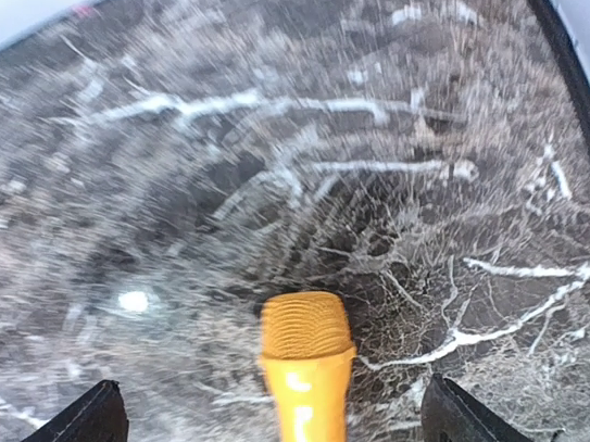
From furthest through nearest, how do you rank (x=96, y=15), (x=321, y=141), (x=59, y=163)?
(x=96, y=15) > (x=59, y=163) > (x=321, y=141)

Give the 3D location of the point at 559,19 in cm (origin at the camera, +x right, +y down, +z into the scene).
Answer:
(24.5, -18.2, 24.8)

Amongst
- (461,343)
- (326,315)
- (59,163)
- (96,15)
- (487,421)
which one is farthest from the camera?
(96,15)

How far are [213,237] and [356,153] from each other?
0.337 feet

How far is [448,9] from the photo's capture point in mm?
235

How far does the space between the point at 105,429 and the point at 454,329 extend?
18.9 cm

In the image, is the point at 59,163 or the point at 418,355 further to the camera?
the point at 59,163

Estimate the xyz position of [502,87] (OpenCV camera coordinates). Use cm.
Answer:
(14.5, -9.2, 22.1)

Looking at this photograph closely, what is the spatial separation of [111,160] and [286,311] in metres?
0.172

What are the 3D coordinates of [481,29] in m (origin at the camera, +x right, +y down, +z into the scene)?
(0.141, -0.141, 0.229)

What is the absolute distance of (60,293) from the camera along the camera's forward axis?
235mm

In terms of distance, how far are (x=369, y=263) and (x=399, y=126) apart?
88 millimetres

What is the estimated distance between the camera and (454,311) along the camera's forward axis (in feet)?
0.666

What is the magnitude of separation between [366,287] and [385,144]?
0.087m

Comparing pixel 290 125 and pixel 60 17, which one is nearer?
pixel 290 125

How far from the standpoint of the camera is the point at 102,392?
8.1cm

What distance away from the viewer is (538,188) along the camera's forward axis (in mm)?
207

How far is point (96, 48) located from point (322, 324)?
28.9cm

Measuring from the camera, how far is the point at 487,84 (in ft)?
0.730

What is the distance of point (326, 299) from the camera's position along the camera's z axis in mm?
178

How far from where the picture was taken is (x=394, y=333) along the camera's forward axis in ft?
0.674

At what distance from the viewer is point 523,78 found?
220mm
